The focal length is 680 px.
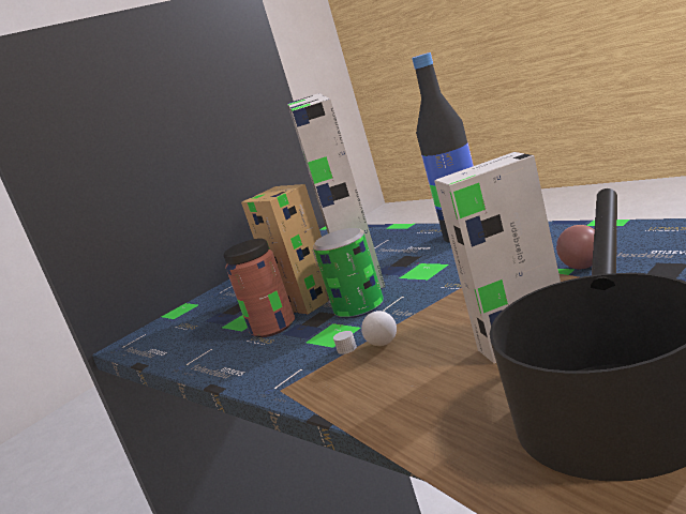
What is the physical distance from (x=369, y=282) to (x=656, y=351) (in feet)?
1.327

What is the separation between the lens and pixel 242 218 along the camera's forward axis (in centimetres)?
131.2

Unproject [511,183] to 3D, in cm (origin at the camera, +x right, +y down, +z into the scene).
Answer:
(16.7, -7.3, 67.0)

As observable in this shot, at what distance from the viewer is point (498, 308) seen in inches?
27.50

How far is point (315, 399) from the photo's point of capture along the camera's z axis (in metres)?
0.751

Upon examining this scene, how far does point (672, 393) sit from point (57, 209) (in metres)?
0.921

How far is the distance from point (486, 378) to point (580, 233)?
0.870ft

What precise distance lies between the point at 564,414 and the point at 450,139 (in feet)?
2.069

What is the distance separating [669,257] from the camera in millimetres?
832

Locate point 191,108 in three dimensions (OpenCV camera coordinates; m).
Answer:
(-0.277, -0.271, 1.229)

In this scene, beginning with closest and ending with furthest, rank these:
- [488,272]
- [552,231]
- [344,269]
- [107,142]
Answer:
[488,272] < [344,269] < [552,231] < [107,142]

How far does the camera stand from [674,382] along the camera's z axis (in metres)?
0.474

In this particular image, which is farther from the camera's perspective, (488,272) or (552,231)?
(552,231)

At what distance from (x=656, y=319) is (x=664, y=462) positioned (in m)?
0.149

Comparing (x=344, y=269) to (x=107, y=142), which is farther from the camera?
(x=107, y=142)

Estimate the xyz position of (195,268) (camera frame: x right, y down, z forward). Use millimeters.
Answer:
(-272, 21, 1243)

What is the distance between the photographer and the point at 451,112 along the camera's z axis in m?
1.059

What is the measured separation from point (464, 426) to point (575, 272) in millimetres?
338

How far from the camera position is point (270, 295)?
94.5 centimetres

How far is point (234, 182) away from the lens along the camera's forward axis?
1297 millimetres

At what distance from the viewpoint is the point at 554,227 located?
104.6 centimetres

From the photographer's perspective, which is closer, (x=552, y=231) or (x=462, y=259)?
(x=462, y=259)

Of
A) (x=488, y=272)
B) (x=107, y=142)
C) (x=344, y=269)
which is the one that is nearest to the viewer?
(x=488, y=272)
